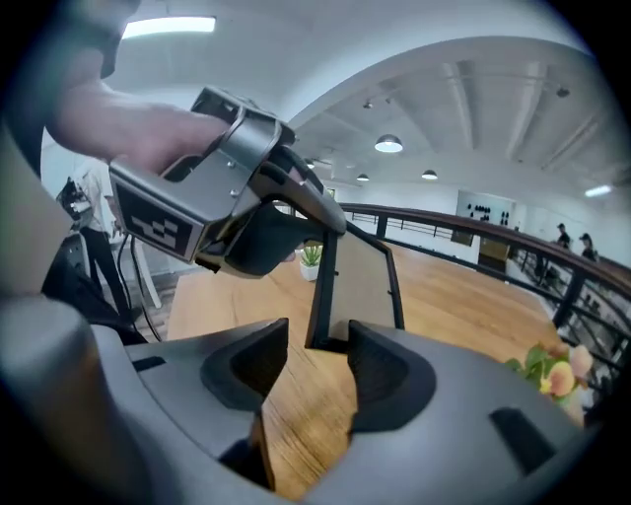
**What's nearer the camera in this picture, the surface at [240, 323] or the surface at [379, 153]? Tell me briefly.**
The surface at [240, 323], by the look of it.

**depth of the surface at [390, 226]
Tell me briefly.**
Close to 563.3 cm.

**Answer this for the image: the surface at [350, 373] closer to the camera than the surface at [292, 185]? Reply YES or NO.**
NO.

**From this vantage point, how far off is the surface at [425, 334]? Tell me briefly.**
Roughly 23.3 cm.

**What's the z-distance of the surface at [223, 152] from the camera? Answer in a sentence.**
It's roughly 9.2 cm from the lens.

